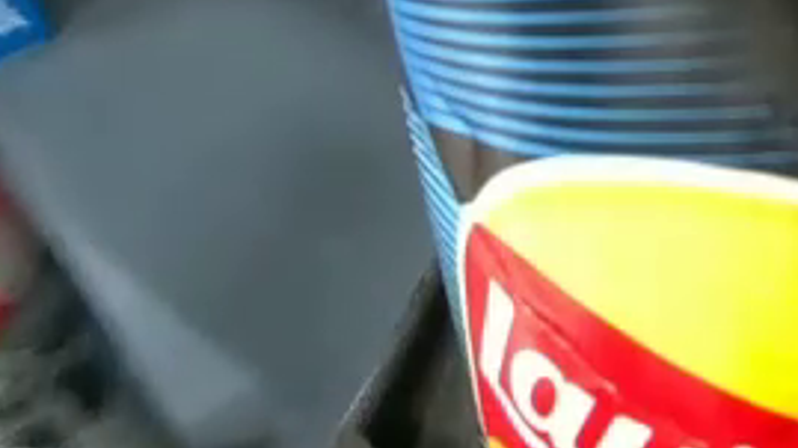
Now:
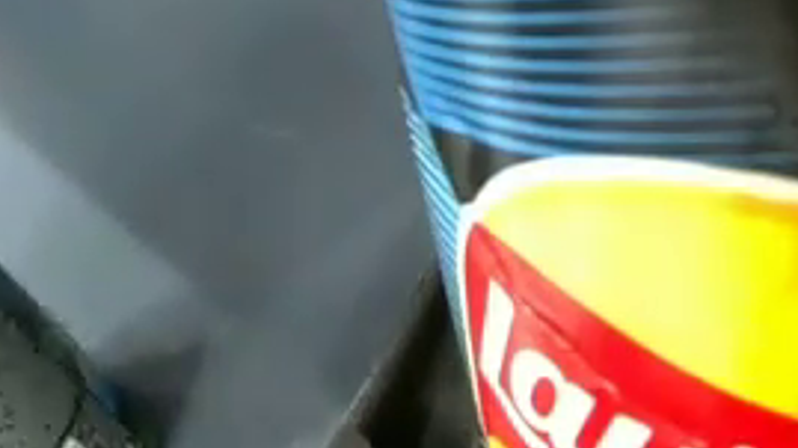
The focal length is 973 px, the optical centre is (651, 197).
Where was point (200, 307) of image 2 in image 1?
[266, 403]
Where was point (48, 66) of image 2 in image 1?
[118, 184]
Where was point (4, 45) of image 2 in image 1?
[76, 165]
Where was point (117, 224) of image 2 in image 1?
[186, 327]
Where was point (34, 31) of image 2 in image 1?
[103, 151]
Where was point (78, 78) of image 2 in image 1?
[146, 194]
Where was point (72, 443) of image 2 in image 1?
out of view
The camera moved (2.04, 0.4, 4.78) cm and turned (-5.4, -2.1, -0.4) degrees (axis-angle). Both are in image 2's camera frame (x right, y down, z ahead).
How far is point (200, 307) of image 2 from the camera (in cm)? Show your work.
In image 1: (266, 403)
Lens distortion: small
With the camera's turn undone = (266, 403) rotated by (5.4, 2.1, 0.4) degrees = (311, 304)
Disparity in x = 311 - 200 = 111 px
Pixels from centre = 311 - 651 = -340 px
Depth = (focal length * move right - pixels from centre * move ahead) / disparity = (973 * 2.04 - (-340) * 4.78) / 111 = (1984.92 - (-1625.2)) / 111 = 3610.12 / 111 = 32.5 cm
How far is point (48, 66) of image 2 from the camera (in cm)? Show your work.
In image 1: (118, 184)
Lens distortion: small
With the camera's turn undone = (118, 184) rotated by (5.4, 2.1, 0.4) degrees = (161, 89)
Disparity in x = 161 - 48 = 113 px
Pixels from centre = 161 - 651 = -490 px
Depth = (focal length * move right - pixels from centre * move ahead) / disparity = (973 * 2.04 - (-490) * 4.78) / 113 = (1984.92 - (-2342.2)) / 113 = 4327.12 / 113 = 38.3 cm
